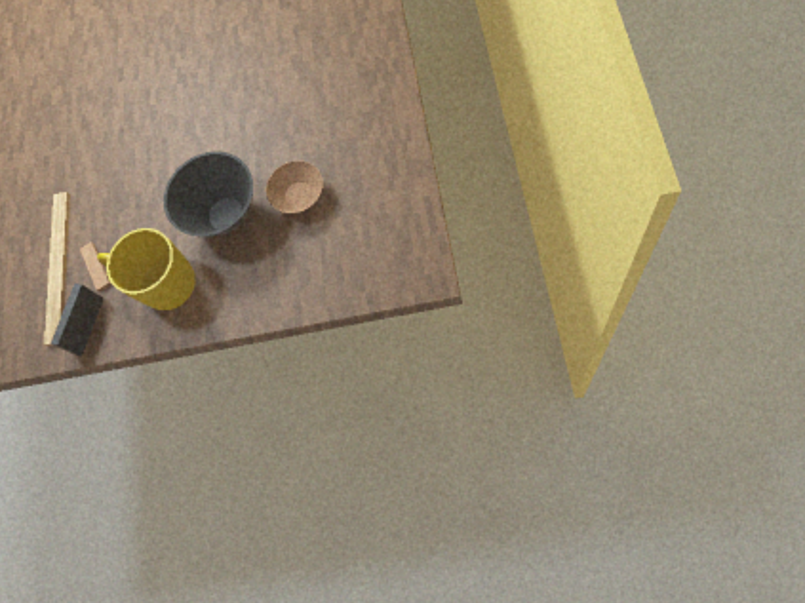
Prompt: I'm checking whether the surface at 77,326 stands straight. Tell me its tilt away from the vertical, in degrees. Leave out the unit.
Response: 1

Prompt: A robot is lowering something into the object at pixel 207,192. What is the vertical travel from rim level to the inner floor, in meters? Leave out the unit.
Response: 0.07

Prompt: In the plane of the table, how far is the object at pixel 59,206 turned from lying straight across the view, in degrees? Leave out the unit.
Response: 82

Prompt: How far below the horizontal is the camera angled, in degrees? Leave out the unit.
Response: 70

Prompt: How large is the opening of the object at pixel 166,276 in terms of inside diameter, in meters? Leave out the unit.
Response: 0.08

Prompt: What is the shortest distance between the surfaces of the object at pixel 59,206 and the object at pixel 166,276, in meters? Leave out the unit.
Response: 0.09

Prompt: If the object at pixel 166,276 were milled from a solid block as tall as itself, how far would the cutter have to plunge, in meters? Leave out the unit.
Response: 0.08

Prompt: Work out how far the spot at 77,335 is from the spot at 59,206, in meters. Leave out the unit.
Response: 0.22

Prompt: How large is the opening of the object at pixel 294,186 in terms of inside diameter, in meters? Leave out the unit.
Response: 0.08

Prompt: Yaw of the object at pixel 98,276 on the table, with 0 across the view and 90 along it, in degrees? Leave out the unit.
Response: 60

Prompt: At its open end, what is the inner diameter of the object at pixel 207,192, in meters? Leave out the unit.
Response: 0.12

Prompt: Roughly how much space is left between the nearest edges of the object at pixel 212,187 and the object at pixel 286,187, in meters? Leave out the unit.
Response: 0.02

